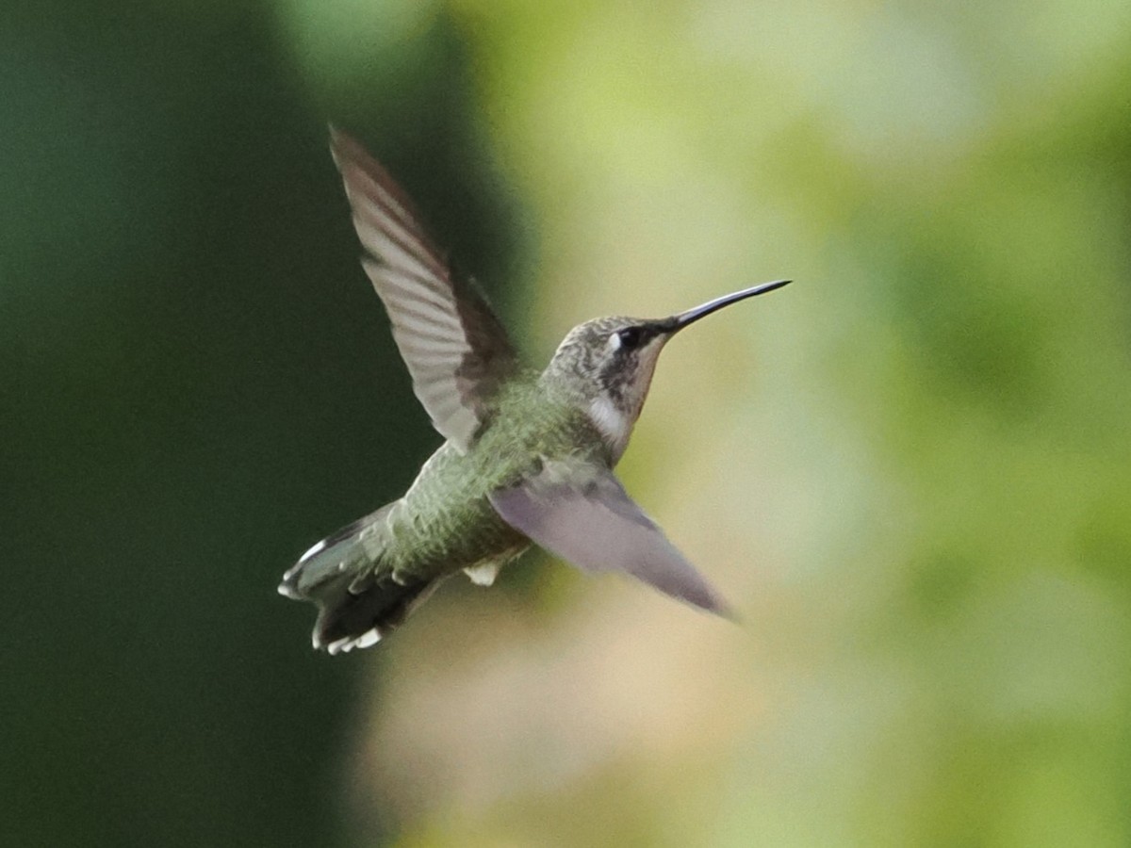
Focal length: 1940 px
Input: How far from the camera would you say the hummingbird near [491, 440] is?
Output: 289mm
Input: How long would a straight line from the hummingbird near [491, 440] to point [516, 438] be?
Output: 5mm
Input: Camera-to-point [627, 398] range?
Output: 280mm
Input: the depth at point [336, 561]?
Output: 308mm
Input: I want to know how far point [516, 438] is from the camera.
Output: 286mm
